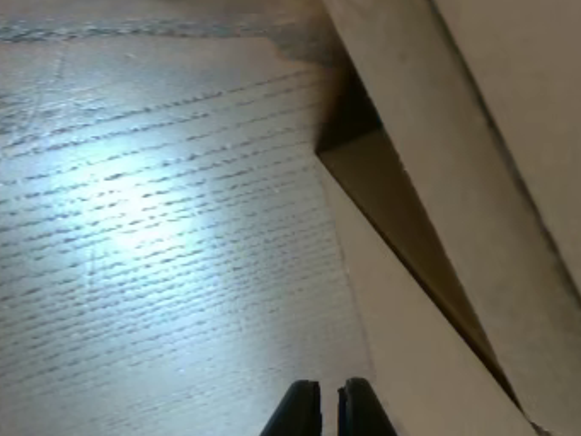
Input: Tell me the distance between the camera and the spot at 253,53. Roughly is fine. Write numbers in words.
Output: Fourteen centimetres
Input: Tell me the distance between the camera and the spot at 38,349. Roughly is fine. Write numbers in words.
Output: Seventeen centimetres
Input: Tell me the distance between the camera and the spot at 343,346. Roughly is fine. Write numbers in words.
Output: Twenty-three centimetres
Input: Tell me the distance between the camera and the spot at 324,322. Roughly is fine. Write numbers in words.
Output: Twenty-one centimetres
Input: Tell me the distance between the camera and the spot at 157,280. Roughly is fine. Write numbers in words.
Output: Seventeen centimetres
